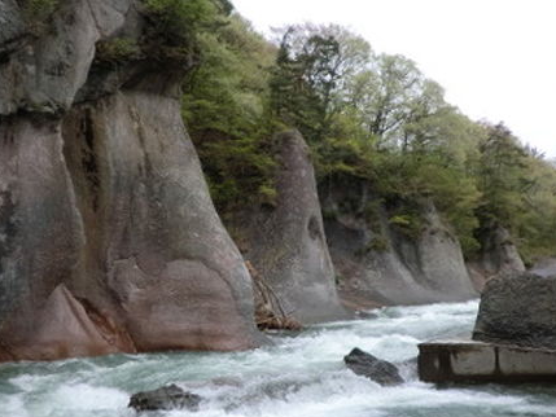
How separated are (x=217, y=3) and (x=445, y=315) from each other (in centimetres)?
1414

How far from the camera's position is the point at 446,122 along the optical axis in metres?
39.5

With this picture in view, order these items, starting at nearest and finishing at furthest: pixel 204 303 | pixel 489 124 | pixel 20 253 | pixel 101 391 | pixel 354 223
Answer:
pixel 101 391
pixel 20 253
pixel 204 303
pixel 354 223
pixel 489 124

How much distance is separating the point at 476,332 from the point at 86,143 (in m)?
9.58

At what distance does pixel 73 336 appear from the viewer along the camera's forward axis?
519 inches

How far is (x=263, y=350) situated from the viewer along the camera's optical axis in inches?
580

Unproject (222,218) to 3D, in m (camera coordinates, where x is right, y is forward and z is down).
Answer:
(-2.09, 24.09, 0.36)

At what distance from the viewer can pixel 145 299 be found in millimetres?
14571

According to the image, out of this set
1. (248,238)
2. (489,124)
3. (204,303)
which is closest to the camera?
(204,303)

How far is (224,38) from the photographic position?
30.6 metres

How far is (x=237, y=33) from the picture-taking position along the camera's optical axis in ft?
106

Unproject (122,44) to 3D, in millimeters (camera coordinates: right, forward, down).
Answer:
(-3695, 15285, -3893)

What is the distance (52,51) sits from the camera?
1308 centimetres

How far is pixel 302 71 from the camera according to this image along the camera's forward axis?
28.7 m

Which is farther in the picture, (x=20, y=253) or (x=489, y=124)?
(x=489, y=124)

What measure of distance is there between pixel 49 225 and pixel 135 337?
3.14m

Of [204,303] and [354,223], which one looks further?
[354,223]

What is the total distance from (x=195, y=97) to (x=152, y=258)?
31.5 feet

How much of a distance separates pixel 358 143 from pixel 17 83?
2300 cm

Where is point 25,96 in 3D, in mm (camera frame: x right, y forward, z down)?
(-4955, 12585, -2198)

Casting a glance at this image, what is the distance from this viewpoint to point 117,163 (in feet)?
50.2

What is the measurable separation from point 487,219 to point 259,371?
3720cm

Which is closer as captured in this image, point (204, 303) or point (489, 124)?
point (204, 303)
